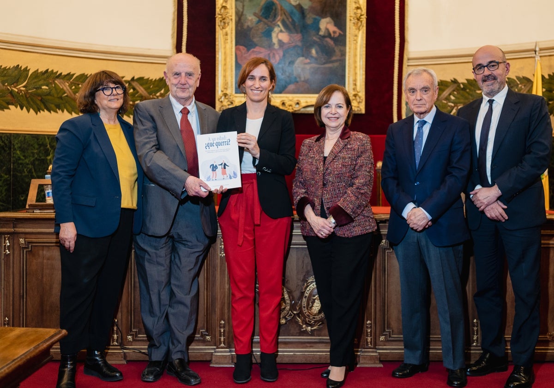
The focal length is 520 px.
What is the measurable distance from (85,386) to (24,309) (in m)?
0.70

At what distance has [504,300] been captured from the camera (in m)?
3.18

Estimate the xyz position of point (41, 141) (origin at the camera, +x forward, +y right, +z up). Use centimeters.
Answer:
(517, -235, 53)

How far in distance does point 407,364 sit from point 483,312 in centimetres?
52

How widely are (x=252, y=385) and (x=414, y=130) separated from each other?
165cm

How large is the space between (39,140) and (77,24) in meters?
1.30

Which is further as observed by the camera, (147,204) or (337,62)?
(337,62)

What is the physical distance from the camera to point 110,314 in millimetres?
2922

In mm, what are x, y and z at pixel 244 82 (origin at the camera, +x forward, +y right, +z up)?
(2814, -177, 604)

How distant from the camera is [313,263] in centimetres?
281

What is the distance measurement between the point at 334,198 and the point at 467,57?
3.65m

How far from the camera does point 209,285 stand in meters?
3.20

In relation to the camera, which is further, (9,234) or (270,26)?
(270,26)

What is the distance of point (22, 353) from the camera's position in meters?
1.37

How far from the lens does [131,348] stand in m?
3.18

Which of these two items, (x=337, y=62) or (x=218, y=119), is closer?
(x=218, y=119)

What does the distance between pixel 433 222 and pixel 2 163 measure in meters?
4.15

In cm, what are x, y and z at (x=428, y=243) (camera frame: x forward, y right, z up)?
(278, 81, -26)

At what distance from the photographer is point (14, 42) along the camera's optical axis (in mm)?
5062

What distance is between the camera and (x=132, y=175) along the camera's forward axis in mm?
2885

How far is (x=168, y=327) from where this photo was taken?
295 cm
